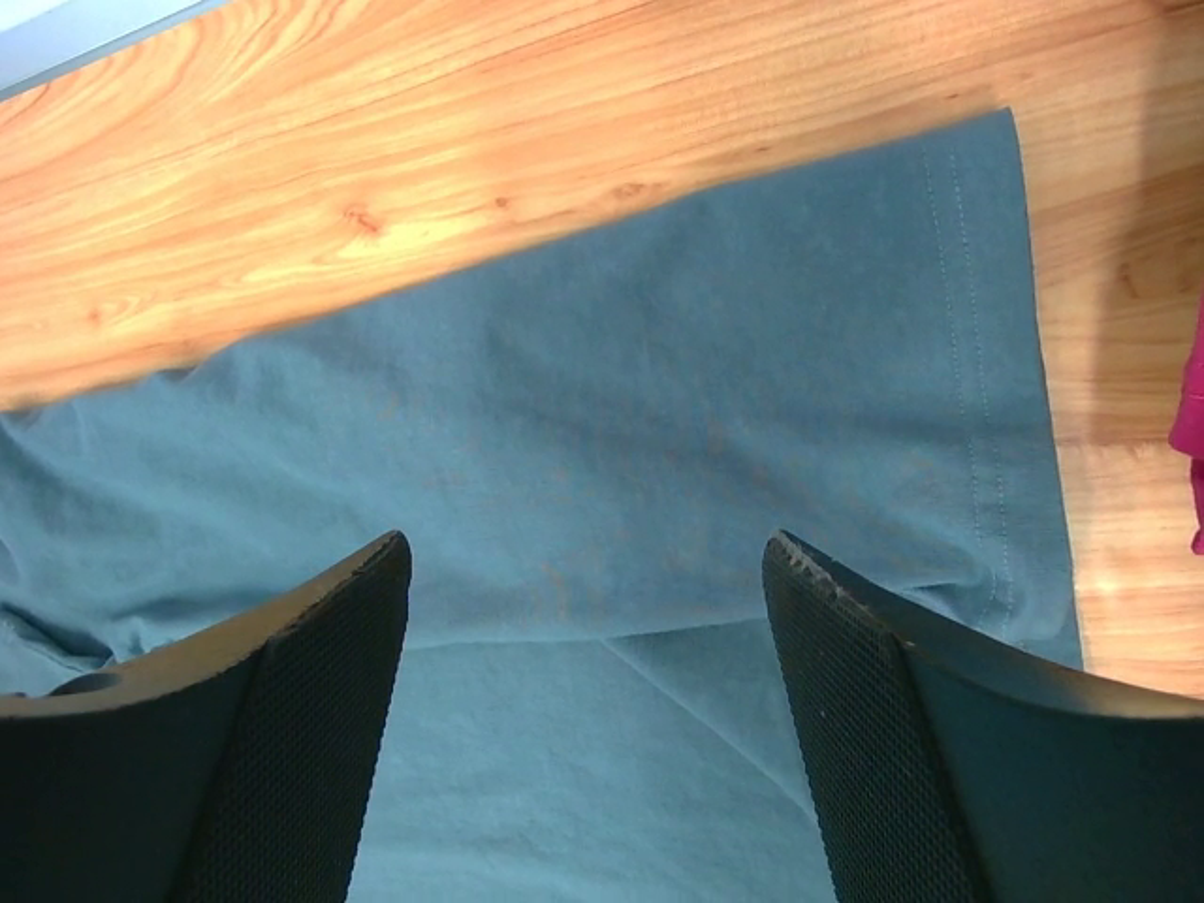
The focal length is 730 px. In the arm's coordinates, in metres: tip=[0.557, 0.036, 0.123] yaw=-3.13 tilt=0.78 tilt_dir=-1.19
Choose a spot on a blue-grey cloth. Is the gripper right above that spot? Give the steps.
Blue-grey cloth: pixel (587, 418)
Spot straight below the gripper: (686, 470)
Offset right in the image ≈ -0.033 m
Offset up in the image ≈ 0.016 m
Image right, in the arm's axes = (cos(yaw), sin(yaw)) = (cos(-3.13), sin(-3.13)) = (-1.000, -0.012)
Image up, in the arm's axes = (-sin(yaw), cos(yaw)) = (0.012, -1.000)
Move = offset right * image right + offset up * image up = -0.033 * (-1.000, -0.012) + 0.016 * (0.012, -1.000) = (0.033, -0.016) m
New position = tip + move = (0.557, 0.036) + (0.033, -0.016) = (0.590, 0.020) m
Distance to move = sqrt(0.033^2 + (-0.016)^2) = 0.037 m
Lined up (within 0.02 m)? 0.037 >= 0.02, so no
